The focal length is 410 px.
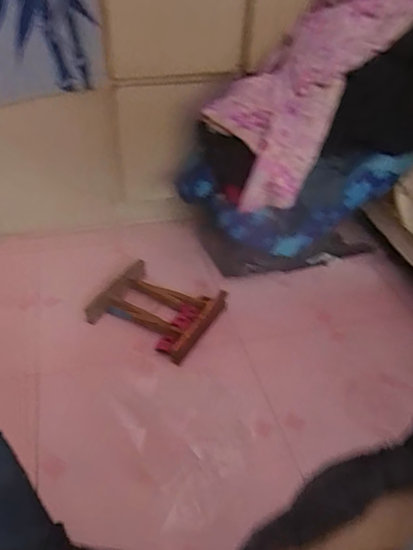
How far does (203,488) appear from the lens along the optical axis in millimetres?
855

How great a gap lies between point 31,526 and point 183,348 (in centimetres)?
63.6

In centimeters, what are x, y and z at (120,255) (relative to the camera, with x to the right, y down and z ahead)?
(-31.3, -4.4, 146.1)

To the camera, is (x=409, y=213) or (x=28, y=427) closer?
(x=28, y=427)

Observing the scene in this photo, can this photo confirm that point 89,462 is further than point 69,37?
No

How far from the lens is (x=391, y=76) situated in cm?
116.1

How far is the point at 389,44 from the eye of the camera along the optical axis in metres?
1.269

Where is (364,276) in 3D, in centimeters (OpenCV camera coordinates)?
(54.8, 3.6, 150.4)

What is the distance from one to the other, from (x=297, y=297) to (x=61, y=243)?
0.846m

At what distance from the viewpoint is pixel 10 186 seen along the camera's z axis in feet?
4.746

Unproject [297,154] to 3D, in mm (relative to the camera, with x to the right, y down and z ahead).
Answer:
(221, -280, 1120)

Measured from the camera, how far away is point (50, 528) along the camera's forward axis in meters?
0.591

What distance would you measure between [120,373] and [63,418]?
0.190 m

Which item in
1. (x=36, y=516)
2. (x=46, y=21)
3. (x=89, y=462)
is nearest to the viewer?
(x=36, y=516)

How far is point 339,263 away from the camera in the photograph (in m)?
1.539

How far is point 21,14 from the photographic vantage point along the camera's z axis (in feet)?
3.760

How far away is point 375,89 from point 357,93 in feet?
0.138

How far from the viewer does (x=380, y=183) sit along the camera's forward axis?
4.297 feet

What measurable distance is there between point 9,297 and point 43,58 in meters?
0.697

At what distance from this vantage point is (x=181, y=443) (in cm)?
92.8

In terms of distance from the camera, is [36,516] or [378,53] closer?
[36,516]

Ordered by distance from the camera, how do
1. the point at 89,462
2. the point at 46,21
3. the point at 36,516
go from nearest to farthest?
the point at 36,516
the point at 89,462
the point at 46,21

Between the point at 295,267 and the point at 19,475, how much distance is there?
115.3 cm
